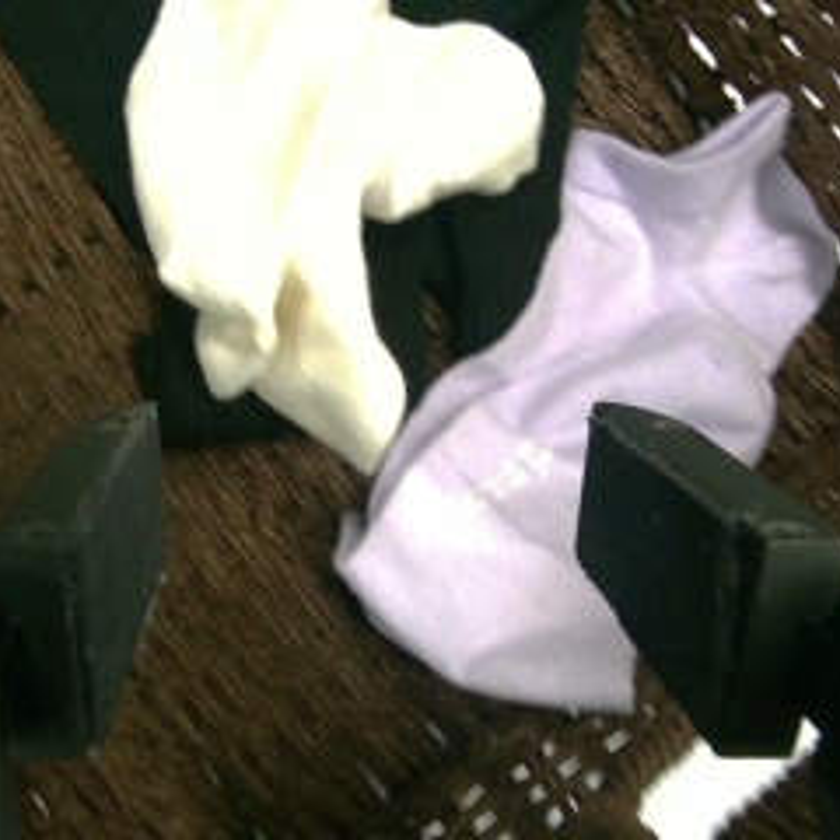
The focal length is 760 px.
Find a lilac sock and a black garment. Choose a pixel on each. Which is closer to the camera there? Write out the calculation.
Lilac sock: pixel (687, 271), depth ≈ 22.9 cm
Black garment: pixel (460, 253), depth ≈ 20.8 cm
Depths: 20.8 < 22.9
Closer to the camera: black garment
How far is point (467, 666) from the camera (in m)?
0.20
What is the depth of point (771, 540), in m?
0.07
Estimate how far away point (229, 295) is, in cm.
16.0
